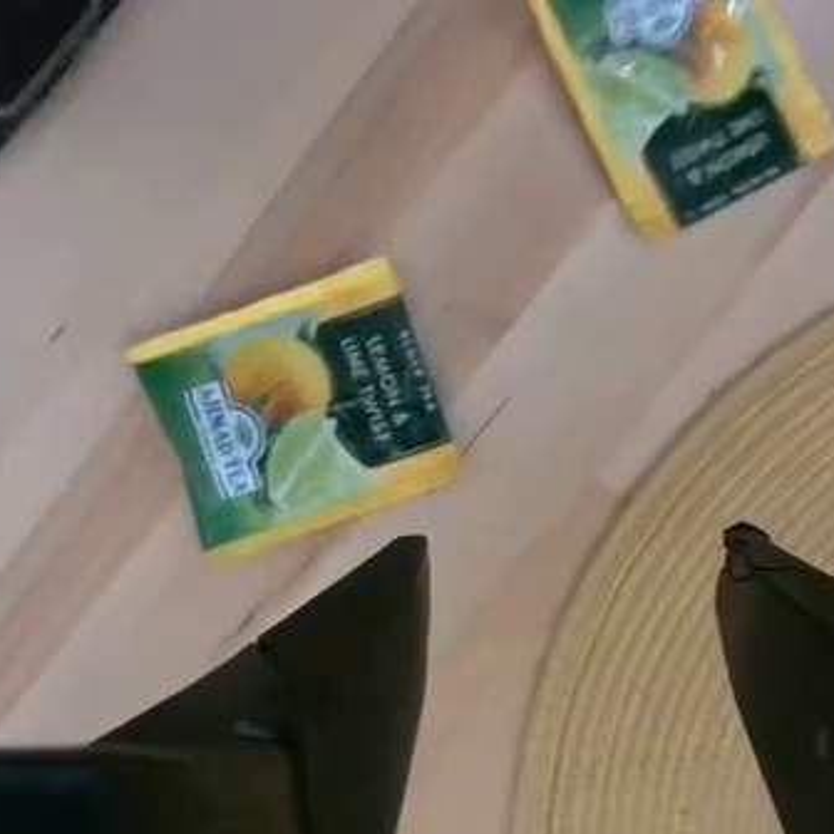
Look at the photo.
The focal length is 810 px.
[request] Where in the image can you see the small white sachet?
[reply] Small white sachet not visible
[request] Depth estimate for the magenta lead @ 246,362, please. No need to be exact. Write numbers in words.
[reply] No magenta lead in this image
